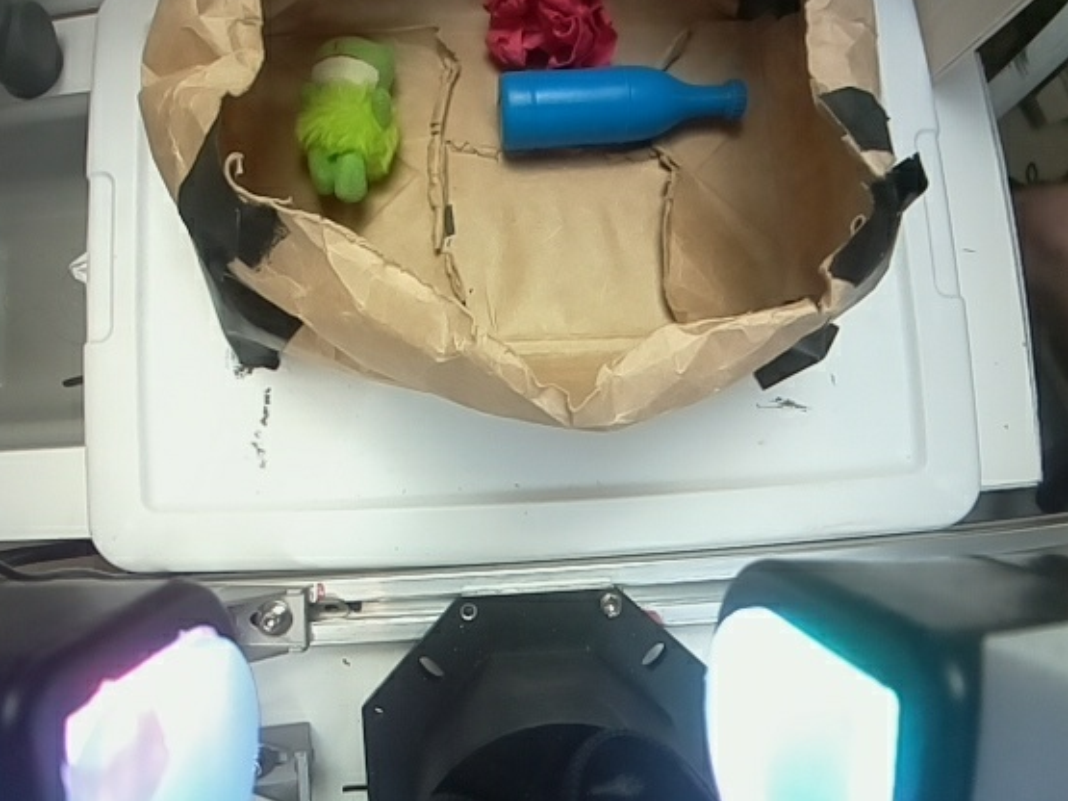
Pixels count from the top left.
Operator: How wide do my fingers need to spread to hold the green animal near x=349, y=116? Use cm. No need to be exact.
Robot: 4 cm.
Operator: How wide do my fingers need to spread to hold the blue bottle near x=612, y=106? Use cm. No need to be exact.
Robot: 3 cm.
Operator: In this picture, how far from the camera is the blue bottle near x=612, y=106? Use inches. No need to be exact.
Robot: 11 in.
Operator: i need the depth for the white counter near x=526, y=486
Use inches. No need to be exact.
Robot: 11 in.
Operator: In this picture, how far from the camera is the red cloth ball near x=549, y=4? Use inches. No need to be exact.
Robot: 11 in.
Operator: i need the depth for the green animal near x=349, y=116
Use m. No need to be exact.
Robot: 0.27 m.
